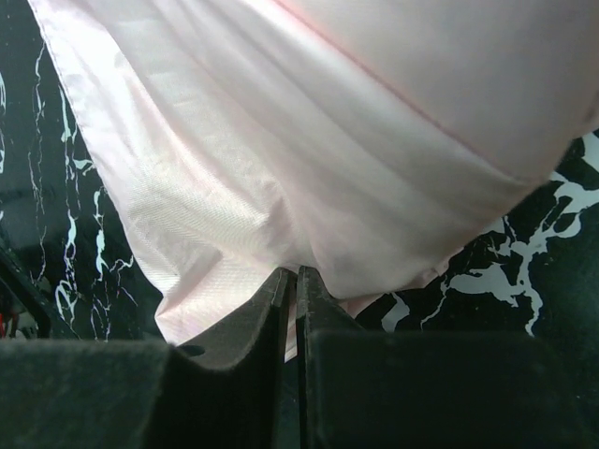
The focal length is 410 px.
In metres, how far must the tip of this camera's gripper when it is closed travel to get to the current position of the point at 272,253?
0.012

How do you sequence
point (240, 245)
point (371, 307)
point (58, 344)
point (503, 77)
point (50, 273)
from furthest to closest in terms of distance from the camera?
point (50, 273) > point (240, 245) > point (371, 307) > point (503, 77) > point (58, 344)

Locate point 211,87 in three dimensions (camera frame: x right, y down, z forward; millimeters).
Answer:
(-35, -55, 164)

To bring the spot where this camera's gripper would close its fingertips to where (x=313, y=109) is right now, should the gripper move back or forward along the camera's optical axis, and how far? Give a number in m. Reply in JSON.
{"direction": "back", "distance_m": 0.021}

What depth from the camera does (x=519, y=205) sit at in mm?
107

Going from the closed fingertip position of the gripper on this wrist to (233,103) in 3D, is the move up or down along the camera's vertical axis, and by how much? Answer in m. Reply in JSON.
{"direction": "up", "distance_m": 0.066}

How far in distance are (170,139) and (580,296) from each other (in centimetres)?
16.5

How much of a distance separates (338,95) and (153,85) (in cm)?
10.1

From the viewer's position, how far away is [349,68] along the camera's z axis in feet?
0.382

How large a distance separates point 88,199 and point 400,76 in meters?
0.203

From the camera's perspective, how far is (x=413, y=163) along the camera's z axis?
11.4 centimetres

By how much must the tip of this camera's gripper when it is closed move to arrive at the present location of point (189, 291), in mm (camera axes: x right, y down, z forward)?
(-48, 11, 38)

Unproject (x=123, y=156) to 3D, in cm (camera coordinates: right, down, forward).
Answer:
(-8.5, -3.3, 19.9)

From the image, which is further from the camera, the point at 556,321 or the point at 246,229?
the point at 246,229

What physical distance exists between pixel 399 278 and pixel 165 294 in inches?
4.60

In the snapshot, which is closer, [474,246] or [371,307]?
[474,246]

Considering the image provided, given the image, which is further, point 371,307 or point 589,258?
point 371,307

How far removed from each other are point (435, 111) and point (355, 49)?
0.096 feet

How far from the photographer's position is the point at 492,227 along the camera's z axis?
112mm

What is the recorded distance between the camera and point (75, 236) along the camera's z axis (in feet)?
0.862

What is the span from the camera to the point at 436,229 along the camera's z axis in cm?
11.9

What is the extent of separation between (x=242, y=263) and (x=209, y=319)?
0.030 m

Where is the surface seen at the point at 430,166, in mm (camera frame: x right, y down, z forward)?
(37, -16, 112)

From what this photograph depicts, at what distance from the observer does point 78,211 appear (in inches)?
10.00

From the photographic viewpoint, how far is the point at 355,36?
114mm

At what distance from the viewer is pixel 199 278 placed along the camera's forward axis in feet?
0.597

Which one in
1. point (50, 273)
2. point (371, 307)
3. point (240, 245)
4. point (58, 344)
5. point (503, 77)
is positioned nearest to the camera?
point (58, 344)
